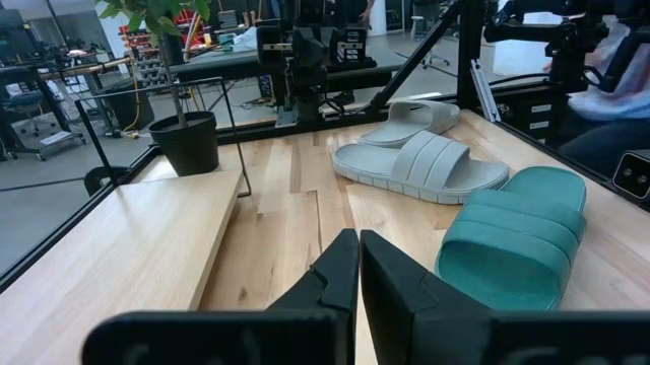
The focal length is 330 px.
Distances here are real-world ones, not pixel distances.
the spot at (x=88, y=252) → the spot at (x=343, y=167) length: 34.2cm
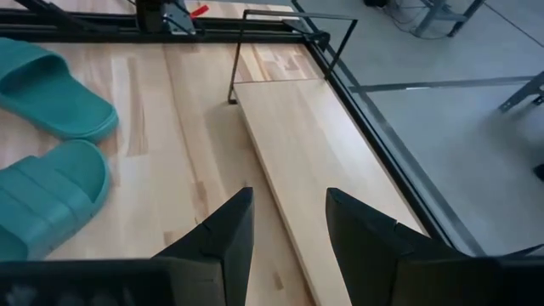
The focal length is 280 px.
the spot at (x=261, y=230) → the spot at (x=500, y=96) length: 329.2cm
